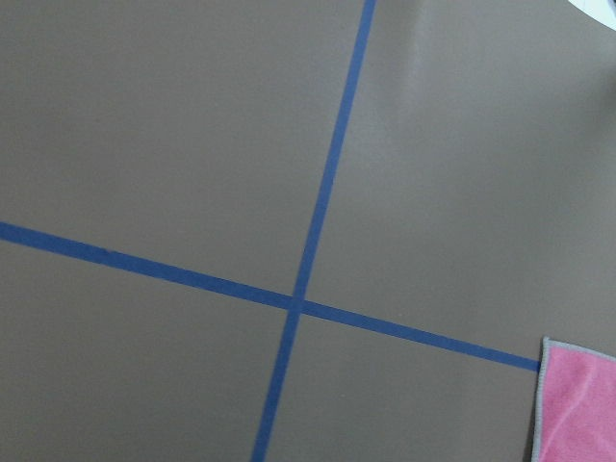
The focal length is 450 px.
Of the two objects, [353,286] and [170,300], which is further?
[353,286]

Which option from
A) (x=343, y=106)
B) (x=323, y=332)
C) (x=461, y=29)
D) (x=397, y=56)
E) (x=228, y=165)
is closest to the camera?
(x=228, y=165)

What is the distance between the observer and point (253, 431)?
299 mm

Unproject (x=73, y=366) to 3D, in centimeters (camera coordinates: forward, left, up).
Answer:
(25.6, 13.5, -7.7)

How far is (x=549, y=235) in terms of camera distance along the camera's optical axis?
446 millimetres

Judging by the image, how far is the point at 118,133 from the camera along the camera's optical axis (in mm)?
277

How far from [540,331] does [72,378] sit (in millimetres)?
400

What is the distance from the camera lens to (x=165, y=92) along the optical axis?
0.291 meters

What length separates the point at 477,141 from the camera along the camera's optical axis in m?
0.412

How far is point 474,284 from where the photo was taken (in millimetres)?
398

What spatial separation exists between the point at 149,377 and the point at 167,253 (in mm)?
77

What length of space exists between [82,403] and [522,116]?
44.3cm

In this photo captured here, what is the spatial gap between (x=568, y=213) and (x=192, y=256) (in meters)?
0.386

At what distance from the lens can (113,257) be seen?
0.884 feet

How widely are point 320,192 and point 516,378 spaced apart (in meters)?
0.257

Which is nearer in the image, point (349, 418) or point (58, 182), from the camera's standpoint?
point (58, 182)

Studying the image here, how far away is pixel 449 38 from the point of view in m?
0.404

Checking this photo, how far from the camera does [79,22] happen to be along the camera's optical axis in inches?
10.70

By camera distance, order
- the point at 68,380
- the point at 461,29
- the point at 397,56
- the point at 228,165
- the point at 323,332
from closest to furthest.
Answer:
the point at 68,380 → the point at 228,165 → the point at 323,332 → the point at 397,56 → the point at 461,29

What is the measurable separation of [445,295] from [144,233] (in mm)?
248

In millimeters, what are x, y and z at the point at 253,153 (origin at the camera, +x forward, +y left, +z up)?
(314, 38, 56)

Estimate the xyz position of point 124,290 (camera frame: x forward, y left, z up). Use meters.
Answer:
(0.271, 0.111, -0.035)

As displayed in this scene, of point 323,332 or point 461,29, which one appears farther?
point 461,29
